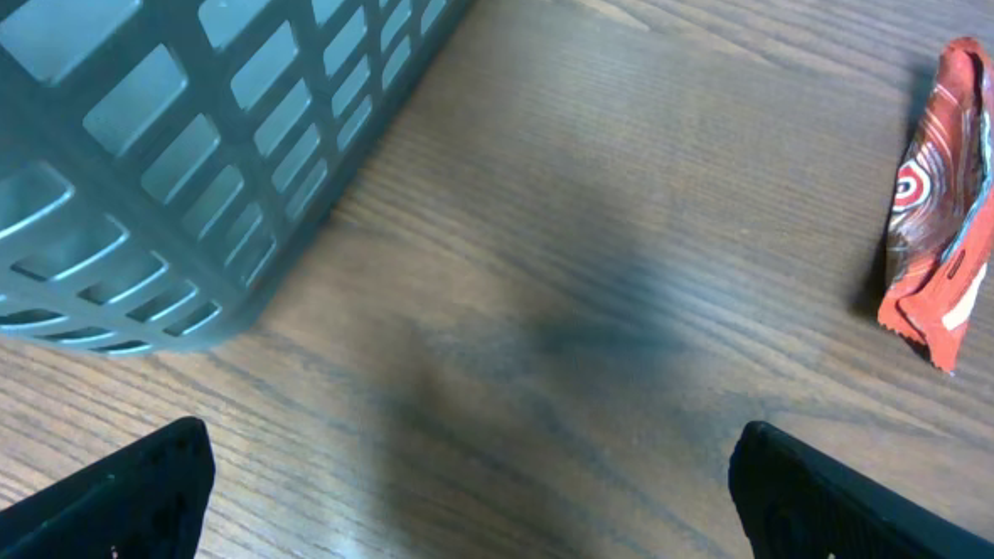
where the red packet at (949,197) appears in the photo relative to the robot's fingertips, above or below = above
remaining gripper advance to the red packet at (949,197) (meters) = 0.155
